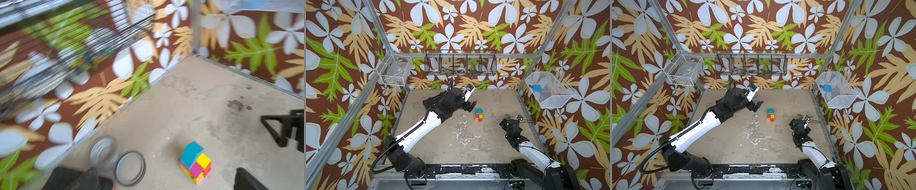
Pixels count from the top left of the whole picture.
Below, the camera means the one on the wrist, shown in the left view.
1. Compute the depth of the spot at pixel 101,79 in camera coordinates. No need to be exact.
52 cm
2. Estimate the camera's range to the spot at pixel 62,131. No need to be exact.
51 cm
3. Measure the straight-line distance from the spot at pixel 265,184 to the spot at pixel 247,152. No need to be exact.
8 cm
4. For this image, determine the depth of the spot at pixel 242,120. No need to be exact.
44 cm
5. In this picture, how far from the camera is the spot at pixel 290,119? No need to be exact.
24 cm
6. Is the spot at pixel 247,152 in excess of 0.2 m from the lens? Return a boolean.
true
